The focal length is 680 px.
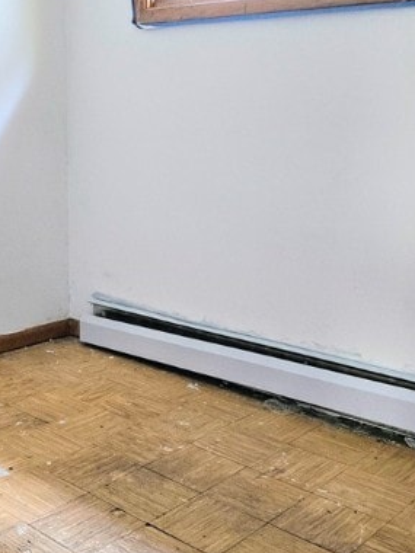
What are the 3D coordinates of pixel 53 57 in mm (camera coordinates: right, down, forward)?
(-697, -983, 3029)

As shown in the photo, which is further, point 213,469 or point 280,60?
point 280,60

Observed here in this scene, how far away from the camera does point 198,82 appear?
2.66m

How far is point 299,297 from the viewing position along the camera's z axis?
2.53 meters

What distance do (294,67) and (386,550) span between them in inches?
62.3

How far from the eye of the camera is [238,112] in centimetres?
258

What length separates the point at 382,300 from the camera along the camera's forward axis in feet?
7.72

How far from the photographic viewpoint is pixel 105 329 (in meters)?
2.99

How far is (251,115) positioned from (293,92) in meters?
0.18

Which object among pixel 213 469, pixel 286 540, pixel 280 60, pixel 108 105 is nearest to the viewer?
pixel 286 540

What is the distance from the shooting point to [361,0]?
2.22 meters

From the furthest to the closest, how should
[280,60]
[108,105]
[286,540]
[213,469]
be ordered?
1. [108,105]
2. [280,60]
3. [213,469]
4. [286,540]

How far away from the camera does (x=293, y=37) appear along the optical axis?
241 cm

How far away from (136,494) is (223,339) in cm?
98

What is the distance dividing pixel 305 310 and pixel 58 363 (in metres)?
1.08

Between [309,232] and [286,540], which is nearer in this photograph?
[286,540]

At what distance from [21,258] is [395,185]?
1.62 m

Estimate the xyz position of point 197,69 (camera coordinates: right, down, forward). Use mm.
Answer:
(-46, -795, 2659)

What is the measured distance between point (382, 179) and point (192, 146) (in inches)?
30.5

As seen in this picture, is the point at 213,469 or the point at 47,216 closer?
the point at 213,469

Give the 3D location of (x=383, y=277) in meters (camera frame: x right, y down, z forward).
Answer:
(0.58, 0.01, 2.34)

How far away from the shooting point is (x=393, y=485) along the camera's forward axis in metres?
2.00

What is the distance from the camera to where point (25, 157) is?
2959mm
